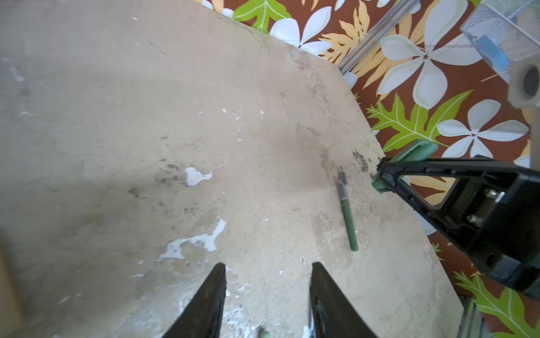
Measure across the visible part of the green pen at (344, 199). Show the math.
Real span ≈ 13.7 cm
Endpoints: (340, 172), (353, 251)
Span in pixels = sqrt((353 - 340)^2 + (251 - 172)^2) = 80 px
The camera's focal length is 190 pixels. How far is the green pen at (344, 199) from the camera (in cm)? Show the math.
Depth = focal length * real span / span in pixels = 190 * 13.7 / 80 = 32.5 cm
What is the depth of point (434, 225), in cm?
15.3
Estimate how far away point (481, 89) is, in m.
0.445
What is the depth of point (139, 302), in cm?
15.0
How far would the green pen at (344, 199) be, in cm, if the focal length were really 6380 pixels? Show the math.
Depth = focal length * real span / span in pixels = 6380 * 13.7 / 80 = 1092.6 cm
